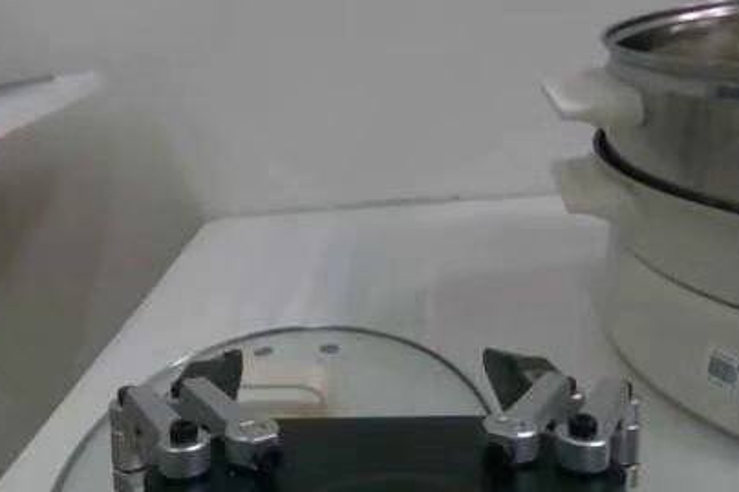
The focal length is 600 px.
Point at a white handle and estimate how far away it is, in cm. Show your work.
Position in the image: (597, 101)
Endpoints: (547, 98), (639, 98)
Apparent size = 639 − 547 = 92 px
True size ≈ 5.2 cm
Depth = focal length × true size / apparent size = 600 × 5.2 / 92 = 33.9 cm
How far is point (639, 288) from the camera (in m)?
0.38
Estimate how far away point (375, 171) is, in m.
0.74
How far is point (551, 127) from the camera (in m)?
0.69
